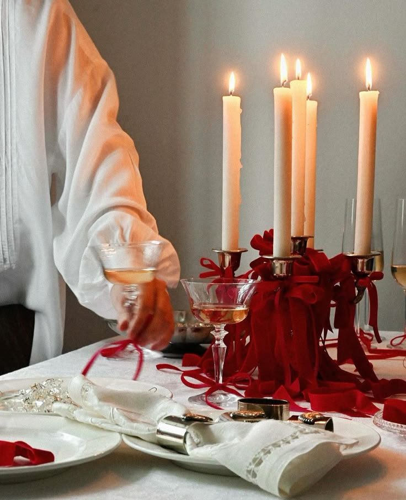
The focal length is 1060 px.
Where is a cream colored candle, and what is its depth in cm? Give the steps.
Location: (282, 168)
Opposite edges: (282, 56), (282, 256)
Size in the image = 256 - 56 = 200 px
Real size ≈ 26.2 cm
Depth = focal length · real size / size in the image = 1060 · 26.2 / 200 = 138.9 cm
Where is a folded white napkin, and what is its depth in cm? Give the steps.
Location: (218, 441)
Opposite edges: (55, 404), (333, 466)
Size in the image = √((333 - 55)² + (466 - 404)²) = 285 px
Real size ≈ 28.0 cm
Depth = focal length · real size / size in the image = 1060 · 28.0 / 285 = 104.1 cm
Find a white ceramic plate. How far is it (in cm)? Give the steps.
Location: (217, 468)
Opposite edges: (129, 446), (378, 437)
Size in the image = √((378 - 129)² + (446 - 437)²) = 249 px
Real size ≈ 25.7 cm
Depth = focal length · real size / size in the image = 1060 · 25.7 / 249 = 109.4 cm
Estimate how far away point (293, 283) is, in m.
1.441
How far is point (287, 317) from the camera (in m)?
1.453
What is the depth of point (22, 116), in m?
1.988
